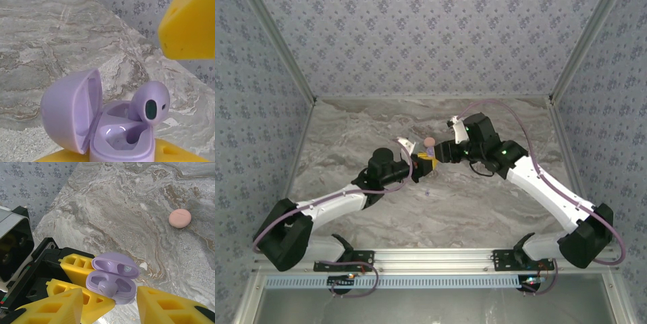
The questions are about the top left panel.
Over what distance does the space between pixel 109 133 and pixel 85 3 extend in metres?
0.63

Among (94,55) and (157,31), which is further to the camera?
(157,31)

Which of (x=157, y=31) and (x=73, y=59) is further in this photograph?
(x=157, y=31)

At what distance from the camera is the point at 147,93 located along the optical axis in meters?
0.07

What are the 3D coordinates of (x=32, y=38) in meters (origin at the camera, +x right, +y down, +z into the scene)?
(-0.145, -0.082, 0.445)

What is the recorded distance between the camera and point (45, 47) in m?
0.44

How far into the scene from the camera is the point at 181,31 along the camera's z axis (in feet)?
0.30

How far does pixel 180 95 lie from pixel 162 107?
0.48 meters

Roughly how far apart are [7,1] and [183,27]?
0.50 m

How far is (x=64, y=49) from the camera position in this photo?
0.46 m

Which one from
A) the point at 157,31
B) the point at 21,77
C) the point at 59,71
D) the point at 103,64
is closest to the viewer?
the point at 21,77

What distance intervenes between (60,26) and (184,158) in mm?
488

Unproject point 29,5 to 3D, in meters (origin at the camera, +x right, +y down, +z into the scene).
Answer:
(-0.180, -0.173, 0.520)

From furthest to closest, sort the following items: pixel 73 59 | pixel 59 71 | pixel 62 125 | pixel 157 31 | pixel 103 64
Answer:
pixel 157 31 > pixel 103 64 > pixel 73 59 > pixel 59 71 > pixel 62 125

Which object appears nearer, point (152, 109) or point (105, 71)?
point (152, 109)

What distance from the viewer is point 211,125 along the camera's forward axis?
1.613 feet

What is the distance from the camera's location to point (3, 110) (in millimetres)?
317

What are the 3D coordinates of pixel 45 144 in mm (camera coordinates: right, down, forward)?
(-82, 83, 309)

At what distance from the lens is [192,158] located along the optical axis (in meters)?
0.07

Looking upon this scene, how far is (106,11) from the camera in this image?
66.8 cm

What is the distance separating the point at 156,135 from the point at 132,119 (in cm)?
34.6

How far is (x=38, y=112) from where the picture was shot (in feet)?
1.11

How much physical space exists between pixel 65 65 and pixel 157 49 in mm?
305
